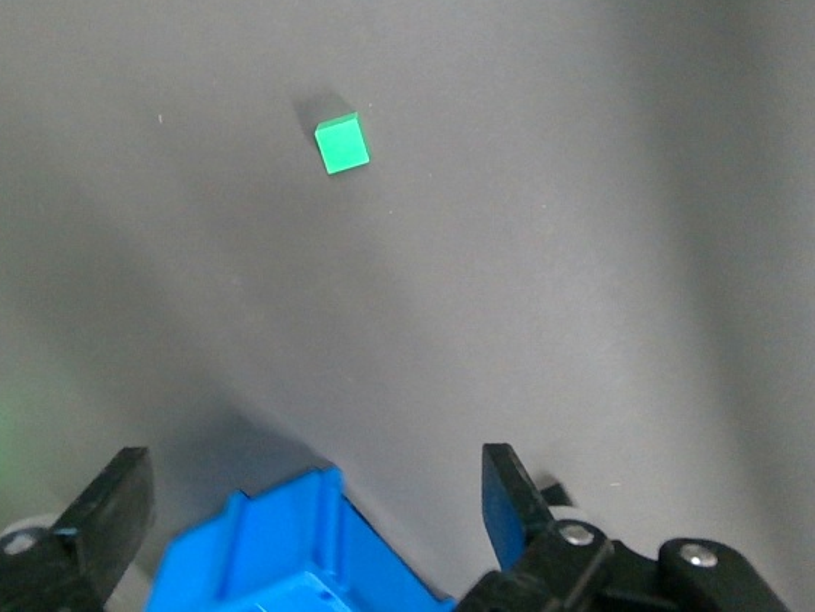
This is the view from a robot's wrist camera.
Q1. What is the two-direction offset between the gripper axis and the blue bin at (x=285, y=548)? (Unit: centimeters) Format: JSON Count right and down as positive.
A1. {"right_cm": -5.8, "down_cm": 24.6}

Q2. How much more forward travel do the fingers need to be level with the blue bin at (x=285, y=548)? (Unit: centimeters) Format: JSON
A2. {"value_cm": 36.7}

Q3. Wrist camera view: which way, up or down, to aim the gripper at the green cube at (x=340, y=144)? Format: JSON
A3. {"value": "up"}

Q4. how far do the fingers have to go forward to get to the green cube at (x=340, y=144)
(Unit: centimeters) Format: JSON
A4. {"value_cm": 31.2}

